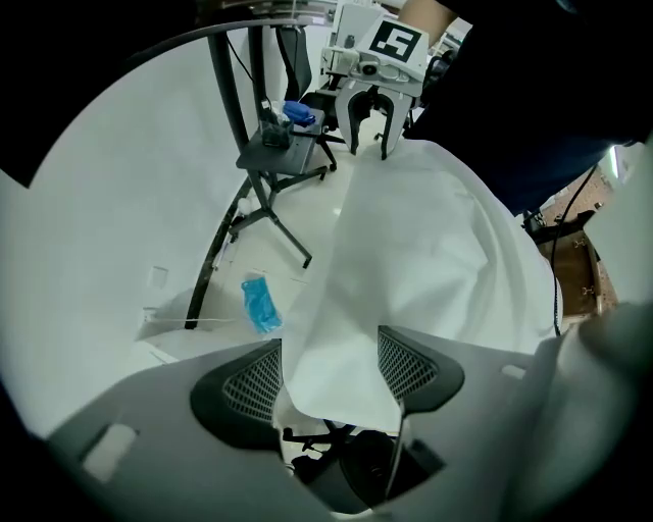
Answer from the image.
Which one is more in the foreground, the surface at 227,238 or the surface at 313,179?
surface at 227,238
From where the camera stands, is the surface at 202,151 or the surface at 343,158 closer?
surface at 202,151
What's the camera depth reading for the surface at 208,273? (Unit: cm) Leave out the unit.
82.3
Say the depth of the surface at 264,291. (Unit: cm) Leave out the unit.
87.7
